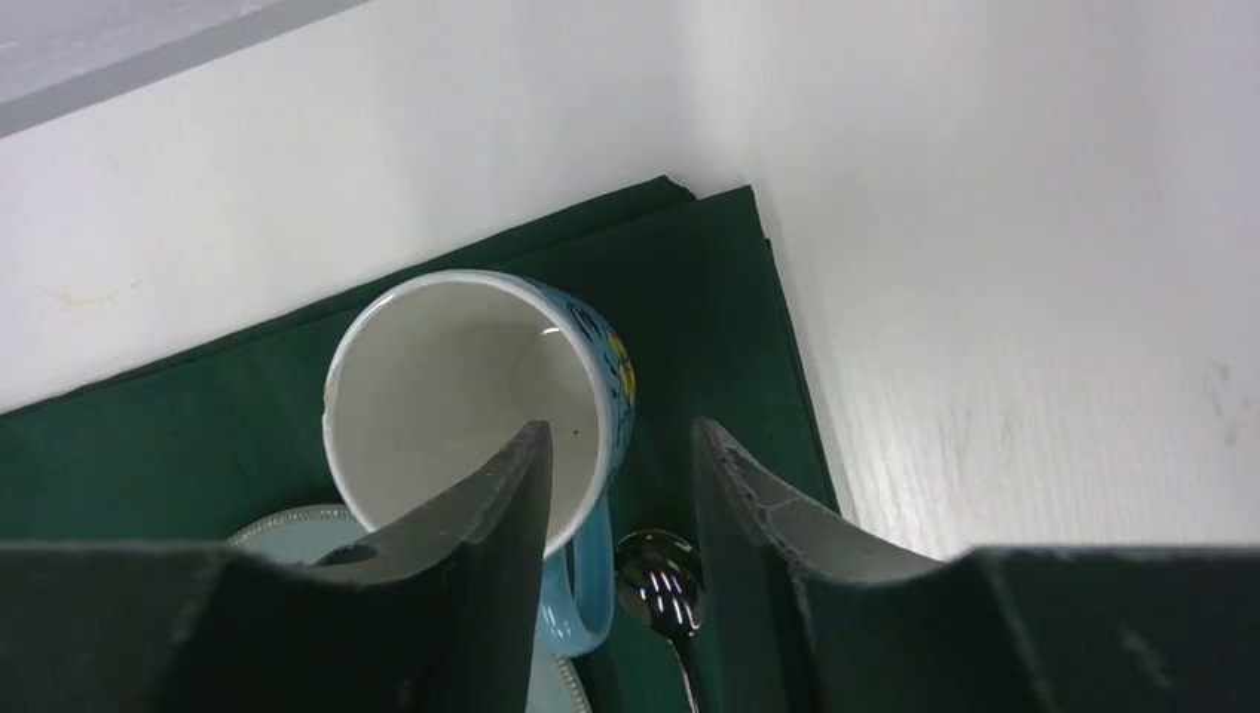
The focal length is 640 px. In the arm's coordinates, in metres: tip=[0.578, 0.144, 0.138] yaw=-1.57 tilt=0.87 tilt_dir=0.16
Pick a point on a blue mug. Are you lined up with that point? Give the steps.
Blue mug: pixel (474, 355)
Where the gripper would land if it went straight down: (676, 392)
Offset right in the image: about -0.070 m
Offset up in the image: about 0.016 m
Image right, in the arm's axes = (cos(yaw), sin(yaw)) = (cos(-1.57), sin(-1.57)) = (0.001, -1.000)
Image up, in the arm's axes = (-sin(yaw), cos(yaw)) = (1.000, 0.001)
Move = offset right * image right + offset up * image up = -0.070 * (0.001, -1.000) + 0.016 * (1.000, 0.001) = (0.016, 0.070) m
New position = tip + move = (0.578, 0.144) + (0.016, 0.070) = (0.594, 0.214) m
Length of the move = sqrt(0.016^2 + 0.070^2) = 0.072 m
Lined up (within 0.02 m)? 0.072 >= 0.02, so no
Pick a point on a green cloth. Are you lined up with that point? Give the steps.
Green cloth: pixel (159, 456)
Where the gripper would land if it went straight down: (676, 392)
Offset right in the image: about -0.253 m
Offset up in the image: about -0.035 m
Image right, in the arm's axes = (cos(yaw), sin(yaw)) = (cos(-1.57), sin(-1.57)) = (0.001, -1.000)
Image up, in the arm's axes = (-sin(yaw), cos(yaw)) = (1.000, 0.001)
Move = offset right * image right + offset up * image up = -0.253 * (0.001, -1.000) + (-0.035) * (1.000, 0.001) = (-0.035, 0.253) m
New position = tip + move = (0.578, 0.144) + (-0.035, 0.253) = (0.543, 0.397) m
Length of the move = sqrt((-0.035)^2 + 0.253^2) = 0.255 m
Lined up (within 0.02 m)? 0.255 >= 0.02, so no
